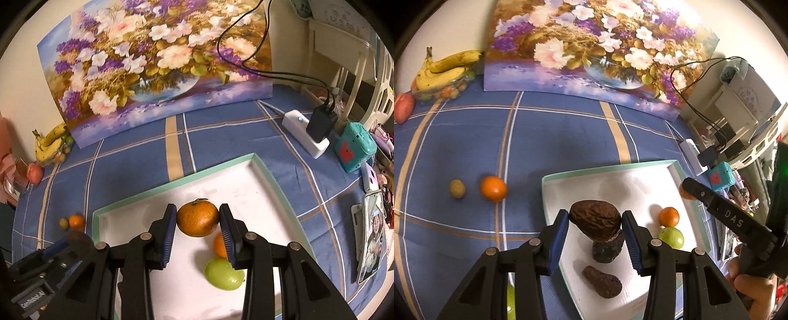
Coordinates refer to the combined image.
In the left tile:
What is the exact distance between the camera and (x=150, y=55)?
0.815 ft

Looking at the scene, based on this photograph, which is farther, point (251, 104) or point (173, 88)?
point (251, 104)

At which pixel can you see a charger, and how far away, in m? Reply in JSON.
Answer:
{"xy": [322, 124], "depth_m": 0.188}

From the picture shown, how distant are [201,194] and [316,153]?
239mm

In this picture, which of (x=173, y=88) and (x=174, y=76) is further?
(x=173, y=88)

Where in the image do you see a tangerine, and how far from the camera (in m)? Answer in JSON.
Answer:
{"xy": [198, 218], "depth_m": 0.108}

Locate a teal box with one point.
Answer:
[355, 150]

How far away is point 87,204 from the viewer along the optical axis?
252mm

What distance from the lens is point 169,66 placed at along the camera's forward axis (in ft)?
0.893

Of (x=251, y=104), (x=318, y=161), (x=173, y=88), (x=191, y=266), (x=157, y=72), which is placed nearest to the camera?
(x=191, y=266)

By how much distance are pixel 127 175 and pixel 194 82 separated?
250 millimetres

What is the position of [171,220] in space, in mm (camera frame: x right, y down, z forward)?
(-17, 34, 96)

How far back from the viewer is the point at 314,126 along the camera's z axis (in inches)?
8.26

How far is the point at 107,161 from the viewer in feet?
1.008

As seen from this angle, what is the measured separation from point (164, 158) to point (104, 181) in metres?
0.143

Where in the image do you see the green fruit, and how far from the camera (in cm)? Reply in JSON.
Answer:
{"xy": [223, 273], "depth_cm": 13.5}

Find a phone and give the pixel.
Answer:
(371, 234)

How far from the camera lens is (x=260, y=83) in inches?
12.59

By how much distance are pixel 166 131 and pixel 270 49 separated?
0.339m

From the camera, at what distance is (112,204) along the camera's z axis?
0.697 ft

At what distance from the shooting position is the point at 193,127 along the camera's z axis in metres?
0.319

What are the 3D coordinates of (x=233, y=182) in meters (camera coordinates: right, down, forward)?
(0.058, 0.022, 0.234)
